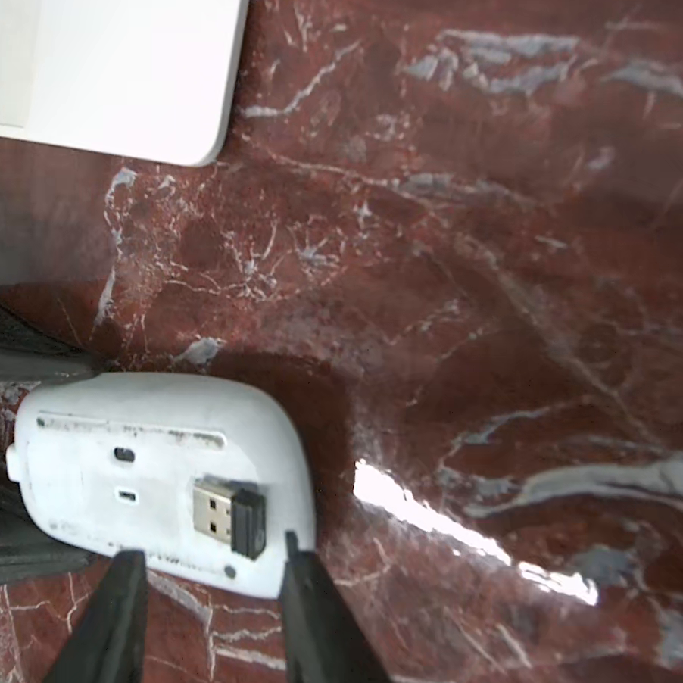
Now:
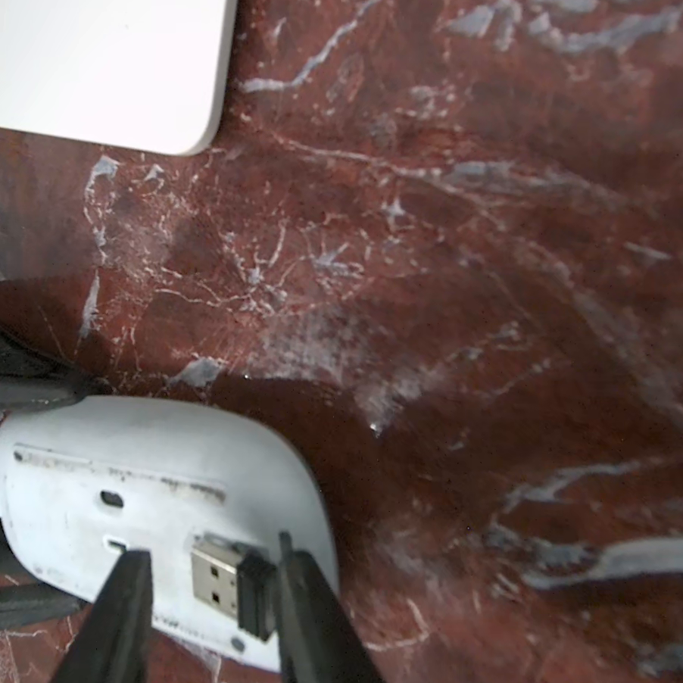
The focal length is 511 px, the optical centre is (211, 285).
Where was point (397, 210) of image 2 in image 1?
[366, 212]
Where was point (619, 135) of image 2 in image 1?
[529, 155]
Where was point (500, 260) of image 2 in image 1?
[444, 251]
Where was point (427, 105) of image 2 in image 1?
[389, 130]
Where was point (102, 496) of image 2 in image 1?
[115, 452]
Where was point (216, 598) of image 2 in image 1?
[213, 527]
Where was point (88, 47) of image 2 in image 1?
[116, 77]
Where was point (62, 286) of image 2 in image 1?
[81, 280]
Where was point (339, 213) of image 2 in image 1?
[320, 215]
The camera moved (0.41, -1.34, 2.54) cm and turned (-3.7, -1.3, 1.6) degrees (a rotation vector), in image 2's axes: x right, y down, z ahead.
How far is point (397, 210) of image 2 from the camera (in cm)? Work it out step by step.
In image 1: (366, 212)
Lens distortion: small
Without the rotation = (366, 212) rotated by (3.7, 1.3, -1.6) degrees = (378, 173)
Shift in y = 173 - 210 = -37 px
Pixels from centre = 173 - 285 = -112 px
Depth = (focal length · move down - pixels from centre · move ahead) / shift = (511 · (-1.34) - (-112) · 2.54) / (-37) = (-684.74 - (-284.48)) / (-37) = -400.26 / (-37) = 10.8 cm
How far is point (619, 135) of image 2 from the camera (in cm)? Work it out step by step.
In image 1: (529, 155)
Lens distortion: small, but non-square pixels can throw off triangulation
Depth by eye ≈ 8.8 cm
